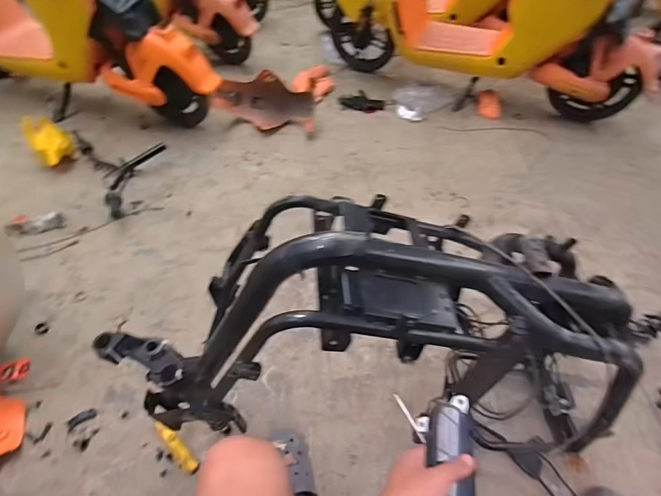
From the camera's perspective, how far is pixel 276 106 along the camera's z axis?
180.8 cm

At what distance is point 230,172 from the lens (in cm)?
151.6

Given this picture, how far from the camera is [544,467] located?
0.802 m

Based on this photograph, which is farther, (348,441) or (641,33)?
(641,33)

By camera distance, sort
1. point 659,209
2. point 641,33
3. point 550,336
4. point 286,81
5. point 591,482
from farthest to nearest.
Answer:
point 286,81
point 641,33
point 659,209
point 591,482
point 550,336

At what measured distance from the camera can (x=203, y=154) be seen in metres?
1.613

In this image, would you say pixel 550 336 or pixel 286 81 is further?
pixel 286 81

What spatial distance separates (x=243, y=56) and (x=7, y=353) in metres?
1.843

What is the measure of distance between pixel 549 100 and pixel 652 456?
5.469 ft

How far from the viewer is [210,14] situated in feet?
6.480

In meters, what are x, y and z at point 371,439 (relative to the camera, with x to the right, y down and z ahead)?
(0.089, 0.418, 0.846)

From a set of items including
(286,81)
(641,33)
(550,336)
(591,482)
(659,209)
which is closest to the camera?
(550,336)

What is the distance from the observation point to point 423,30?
196.7 centimetres

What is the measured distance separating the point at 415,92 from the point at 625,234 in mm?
1125

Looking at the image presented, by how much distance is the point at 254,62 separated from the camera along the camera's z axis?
7.292 ft

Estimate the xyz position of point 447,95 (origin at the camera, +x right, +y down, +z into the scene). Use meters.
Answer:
(0.572, -0.746, 1.987)

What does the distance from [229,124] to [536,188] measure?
1301 millimetres

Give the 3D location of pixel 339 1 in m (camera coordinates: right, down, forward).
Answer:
(0.044, -1.207, 2.001)

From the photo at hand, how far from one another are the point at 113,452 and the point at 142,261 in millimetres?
507

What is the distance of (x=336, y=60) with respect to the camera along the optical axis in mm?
2310

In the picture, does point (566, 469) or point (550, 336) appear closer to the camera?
point (550, 336)

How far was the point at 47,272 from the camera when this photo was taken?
1.123 meters

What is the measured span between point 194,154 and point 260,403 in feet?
3.608
